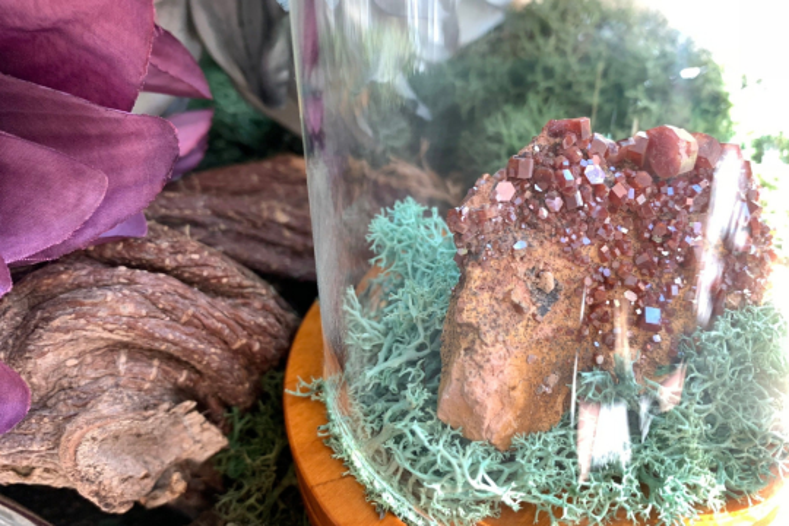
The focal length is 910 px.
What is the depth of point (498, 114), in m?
0.189
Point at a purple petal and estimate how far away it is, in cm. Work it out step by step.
Location: (174, 69)
Edge pixels: (154, 38), (196, 97)
Size in the image = √((196 − 154)² + (97 − 38)²) = 72 px
Real size ≈ 1.3 cm
Distance from the camera = focal length × real size / size in the image = 910 × 1.3 / 72 = 16.4 cm
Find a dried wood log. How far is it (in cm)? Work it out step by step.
Location: (281, 208)
Edge pixels: (152, 219), (459, 187)
Size in the image = √((459 − 152)² + (219 − 187)²) = 309 px
Real size ≈ 6.5 cm
Distance from the camera = focal length × real size / size in the image = 910 × 6.5 / 309 = 19.1 cm
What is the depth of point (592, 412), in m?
0.139
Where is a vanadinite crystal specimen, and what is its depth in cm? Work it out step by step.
Location: (588, 268)
Edge pixels: (439, 393), (737, 151)
Size in the image = √((737 − 439)² + (393 − 151)²) = 384 px
Real size ≈ 5.8 cm
Distance from the camera = focal length × real size / size in the image = 910 × 5.8 / 384 = 13.7 cm
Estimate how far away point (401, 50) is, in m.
0.155
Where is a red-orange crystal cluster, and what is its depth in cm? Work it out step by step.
Location: (620, 221)
Edge pixels: (468, 195), (772, 250)
Size in the image = √((772 − 468)² + (250 − 195)²) = 309 px
Real size ≈ 4.6 cm
Distance from the camera = focal length × real size / size in the image = 910 × 4.6 / 309 = 13.5 cm
